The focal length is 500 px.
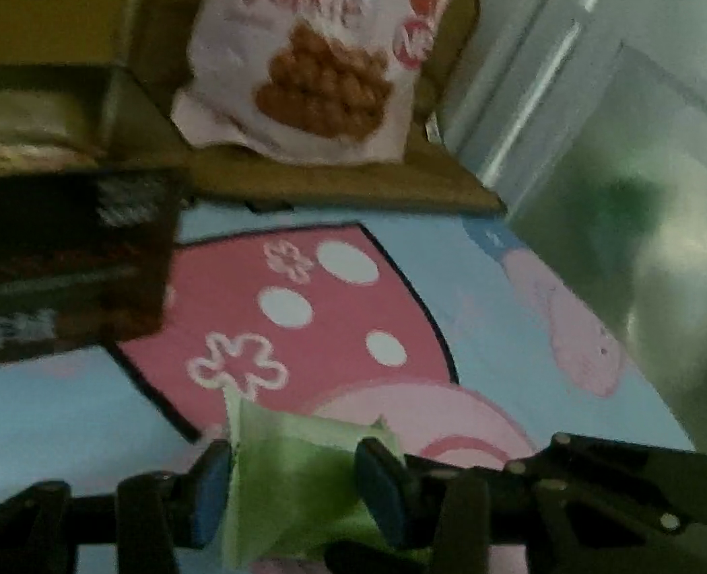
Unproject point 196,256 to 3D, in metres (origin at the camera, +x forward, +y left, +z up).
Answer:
(0.255, 0.082, 0.017)

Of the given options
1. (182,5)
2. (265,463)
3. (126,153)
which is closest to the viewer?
(265,463)

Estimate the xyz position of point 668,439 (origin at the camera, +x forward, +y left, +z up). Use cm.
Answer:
(32.8, -25.4, -11.2)

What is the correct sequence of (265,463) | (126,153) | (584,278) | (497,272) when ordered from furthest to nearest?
(584,278), (497,272), (126,153), (265,463)

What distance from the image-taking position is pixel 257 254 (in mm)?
276

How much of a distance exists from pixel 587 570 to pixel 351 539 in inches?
3.90

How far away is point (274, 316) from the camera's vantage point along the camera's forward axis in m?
0.243

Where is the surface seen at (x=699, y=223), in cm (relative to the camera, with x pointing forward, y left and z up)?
(44.1, -37.1, 7.6)

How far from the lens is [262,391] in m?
0.206

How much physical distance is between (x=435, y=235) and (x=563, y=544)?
33.2 cm

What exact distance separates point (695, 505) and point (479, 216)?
0.362 metres

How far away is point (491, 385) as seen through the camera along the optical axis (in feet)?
0.900

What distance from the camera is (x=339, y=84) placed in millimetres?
350

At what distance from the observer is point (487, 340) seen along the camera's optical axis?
30.6cm

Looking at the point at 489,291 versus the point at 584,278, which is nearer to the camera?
the point at 489,291

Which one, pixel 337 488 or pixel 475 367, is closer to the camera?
pixel 337 488

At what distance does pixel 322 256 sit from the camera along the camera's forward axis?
30.1cm

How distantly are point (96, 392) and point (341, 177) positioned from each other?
0.849ft

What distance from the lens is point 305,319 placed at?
0.821 feet

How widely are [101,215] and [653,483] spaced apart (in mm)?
208

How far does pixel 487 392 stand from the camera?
268 millimetres

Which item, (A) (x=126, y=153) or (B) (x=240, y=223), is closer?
(A) (x=126, y=153)

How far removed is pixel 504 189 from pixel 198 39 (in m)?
0.389
